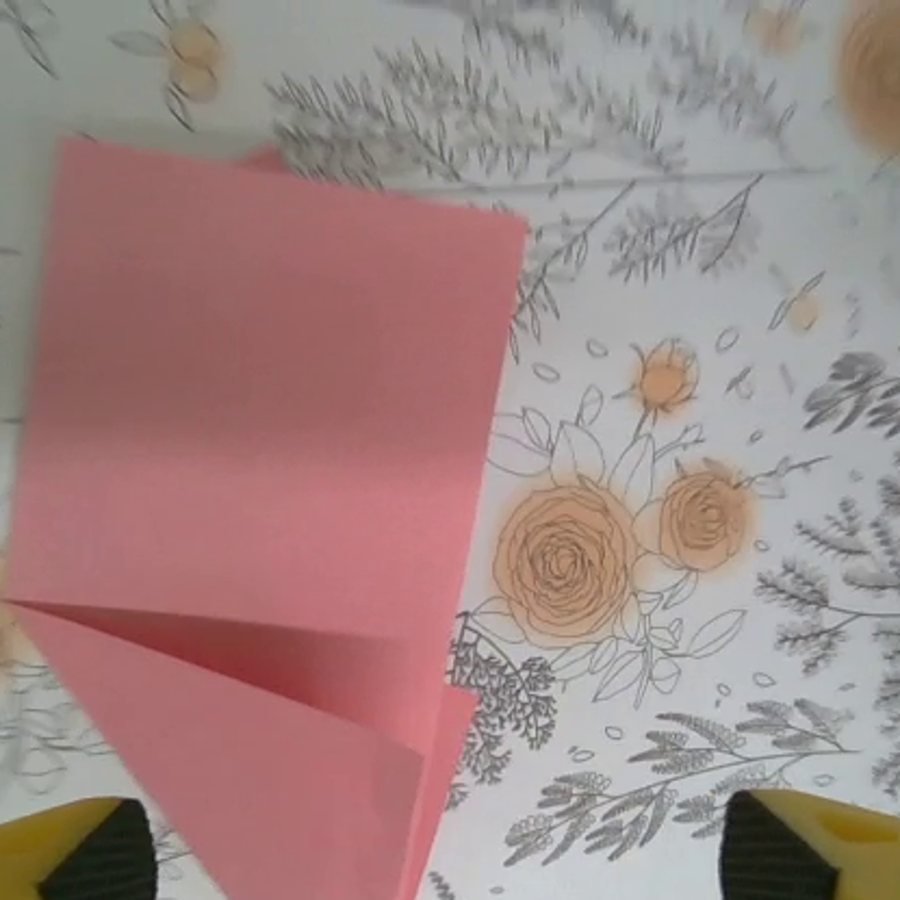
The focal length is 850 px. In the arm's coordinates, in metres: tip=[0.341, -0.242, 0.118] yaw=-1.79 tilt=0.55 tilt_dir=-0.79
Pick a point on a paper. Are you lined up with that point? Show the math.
Paper: at (265, 384)
Going straight down, the gripper lands at: (289, 675)
Offset right in the image ≈ -0.005 m
Offset up in the image ≈ 0.067 m
Image right, in the arm's axes = (cos(yaw), sin(yaw)) = (cos(-1.79), sin(-1.79)) = (-0.217, -0.976)
Image up, in the arm's axes = (-sin(yaw), cos(yaw)) = (0.976, -0.217)
Move = offset right × image right + offset up × image up = -0.005 × (-0.217, -0.976) + 0.067 × (0.976, -0.217) = (0.066, -0.010) m
Target = tip + move = (0.341, -0.242) + (0.066, -0.010) = (0.407, -0.252) m
Length of the move = √(0.066² + (-0.010)²) = 0.067 m
Lined up (within 0.02 m)? 0.067 ≥ 0.02, so no
